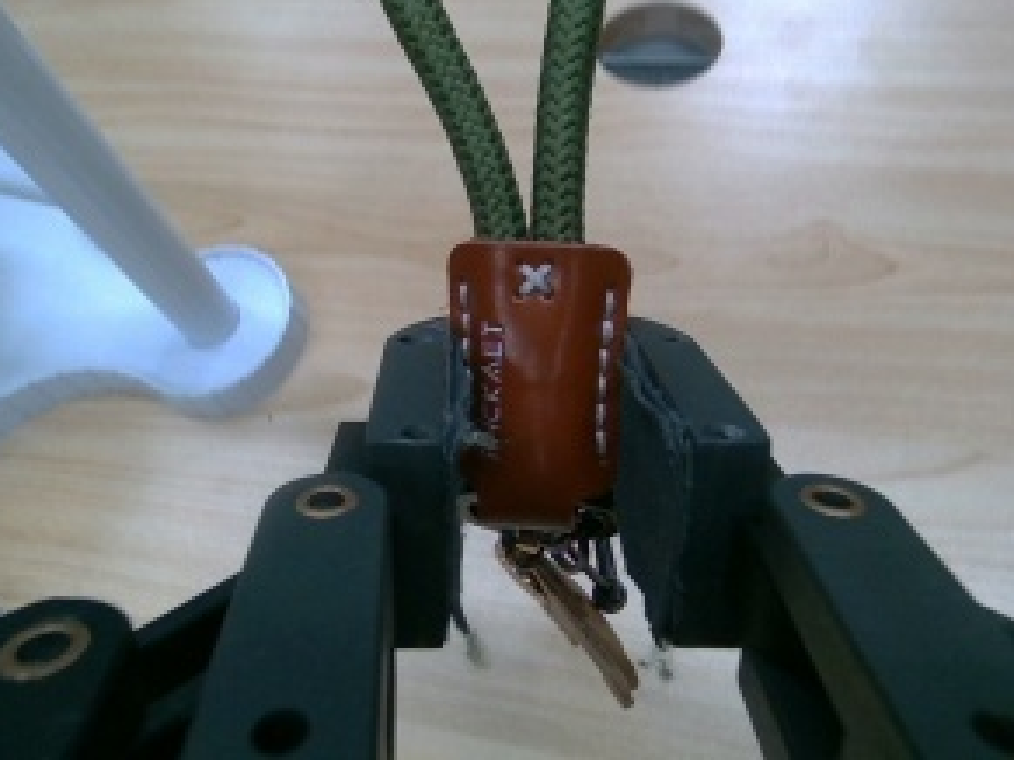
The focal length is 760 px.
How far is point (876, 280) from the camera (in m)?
0.238
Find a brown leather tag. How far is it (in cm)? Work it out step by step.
Location: (538, 294)
Edge pixels: (540, 242), (540, 528)
Apparent span = 528 - 242 = 286 px
Real span ≈ 3.2 cm
Depth = focal length × real span / apparent span = 760 × 3.2 / 286 = 8.5 cm
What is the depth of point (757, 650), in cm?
7.3
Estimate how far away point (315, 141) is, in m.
0.307
